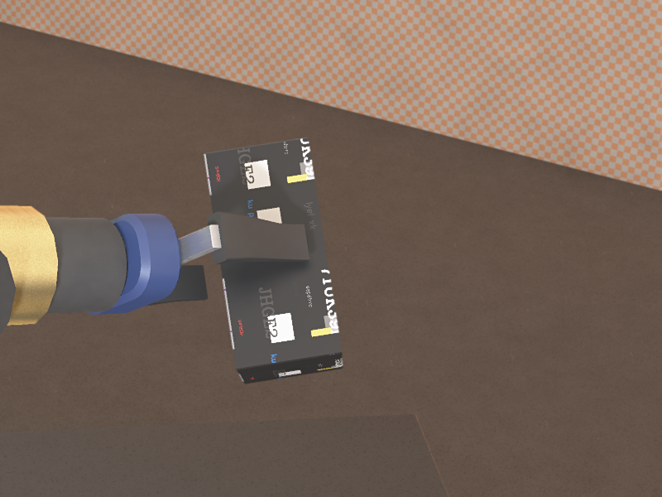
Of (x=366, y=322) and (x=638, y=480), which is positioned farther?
(x=366, y=322)

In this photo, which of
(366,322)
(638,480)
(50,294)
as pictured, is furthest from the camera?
(366,322)

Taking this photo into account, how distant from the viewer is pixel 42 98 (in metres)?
3.794

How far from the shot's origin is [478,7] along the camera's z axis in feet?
11.813

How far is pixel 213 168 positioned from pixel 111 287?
0.368 ft

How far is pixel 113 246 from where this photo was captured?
3.302 feet

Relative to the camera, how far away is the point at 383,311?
3071 mm

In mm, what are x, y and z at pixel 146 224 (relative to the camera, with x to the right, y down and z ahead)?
(-99, -13, 1011)

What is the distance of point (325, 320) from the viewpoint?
1064 mm

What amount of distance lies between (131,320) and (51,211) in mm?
422

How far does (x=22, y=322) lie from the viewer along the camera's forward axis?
38.80 inches

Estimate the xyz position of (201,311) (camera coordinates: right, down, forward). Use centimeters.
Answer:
(-21.0, 10.1, 303.8)

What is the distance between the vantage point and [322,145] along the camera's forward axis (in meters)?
3.663

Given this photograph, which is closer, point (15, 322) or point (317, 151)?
point (15, 322)

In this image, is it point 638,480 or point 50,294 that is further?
point 638,480

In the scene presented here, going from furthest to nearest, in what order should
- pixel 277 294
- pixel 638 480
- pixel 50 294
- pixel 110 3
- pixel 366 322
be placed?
pixel 110 3, pixel 366 322, pixel 638 480, pixel 277 294, pixel 50 294

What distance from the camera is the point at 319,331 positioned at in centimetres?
106.3

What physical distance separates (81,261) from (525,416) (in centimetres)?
187.9

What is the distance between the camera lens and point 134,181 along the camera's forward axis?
3.464 m

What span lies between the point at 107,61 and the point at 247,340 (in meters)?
2.997

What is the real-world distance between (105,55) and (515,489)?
1.755 metres

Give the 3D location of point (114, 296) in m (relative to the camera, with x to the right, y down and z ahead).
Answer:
(-0.117, 0.026, 1.012)

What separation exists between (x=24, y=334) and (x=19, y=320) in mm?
1984
